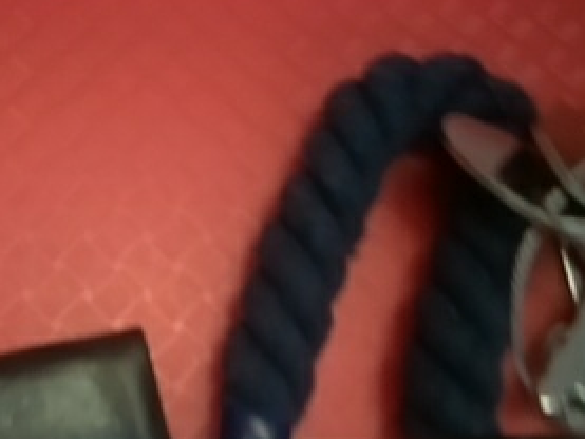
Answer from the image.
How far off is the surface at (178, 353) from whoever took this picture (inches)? 5 in
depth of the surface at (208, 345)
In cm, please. 13 cm
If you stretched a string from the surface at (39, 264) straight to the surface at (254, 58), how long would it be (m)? 0.06 m
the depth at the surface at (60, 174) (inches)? 5 in
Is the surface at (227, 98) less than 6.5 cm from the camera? No
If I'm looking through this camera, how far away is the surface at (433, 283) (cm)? 14 cm
